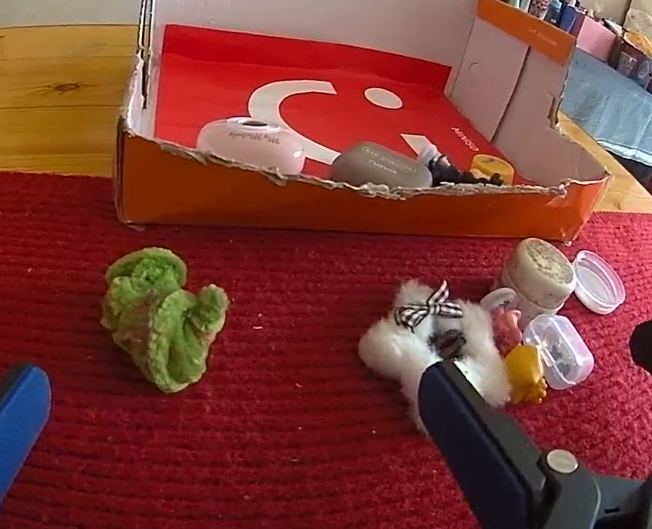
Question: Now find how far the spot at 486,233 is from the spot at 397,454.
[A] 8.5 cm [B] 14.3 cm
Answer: [B] 14.3 cm

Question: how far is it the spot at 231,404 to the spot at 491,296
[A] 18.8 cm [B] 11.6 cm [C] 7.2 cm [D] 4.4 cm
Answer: [B] 11.6 cm

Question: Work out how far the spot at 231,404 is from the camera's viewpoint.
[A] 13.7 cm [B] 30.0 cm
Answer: [A] 13.7 cm

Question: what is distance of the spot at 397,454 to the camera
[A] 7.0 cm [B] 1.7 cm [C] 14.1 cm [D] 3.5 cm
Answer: [C] 14.1 cm

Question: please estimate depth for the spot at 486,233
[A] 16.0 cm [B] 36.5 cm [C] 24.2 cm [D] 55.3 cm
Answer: [C] 24.2 cm

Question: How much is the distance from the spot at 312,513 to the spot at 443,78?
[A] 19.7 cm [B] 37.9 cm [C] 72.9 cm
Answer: [B] 37.9 cm

